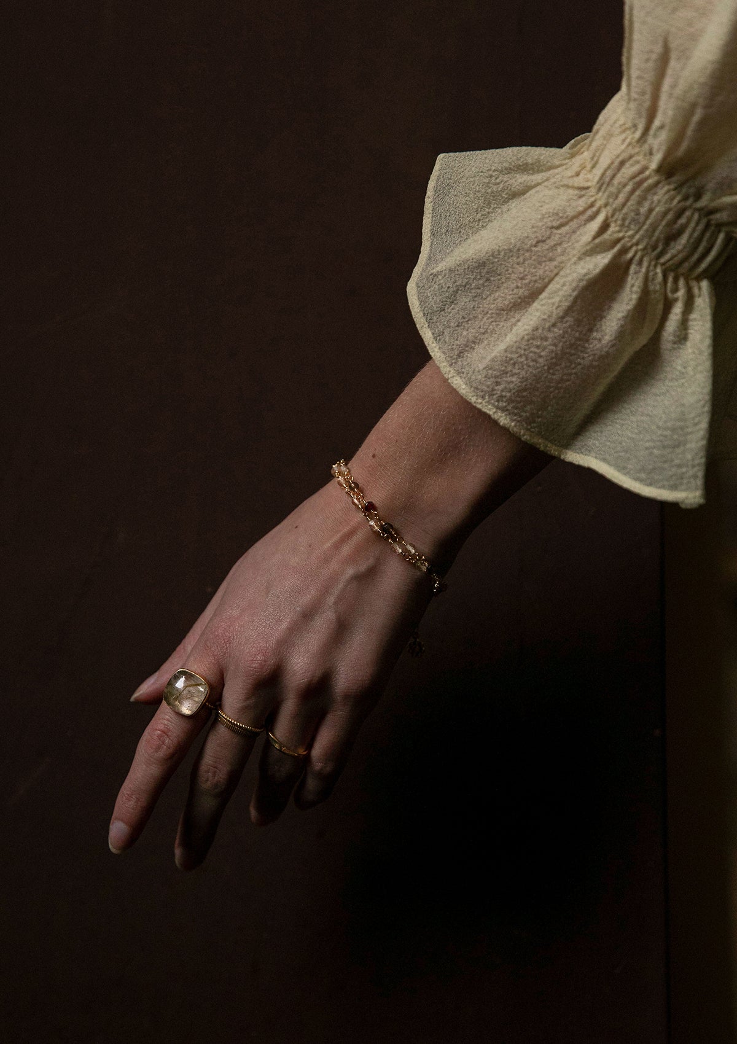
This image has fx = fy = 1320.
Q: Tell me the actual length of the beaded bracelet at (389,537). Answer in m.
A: 0.083
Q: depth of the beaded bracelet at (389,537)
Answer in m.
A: 0.524
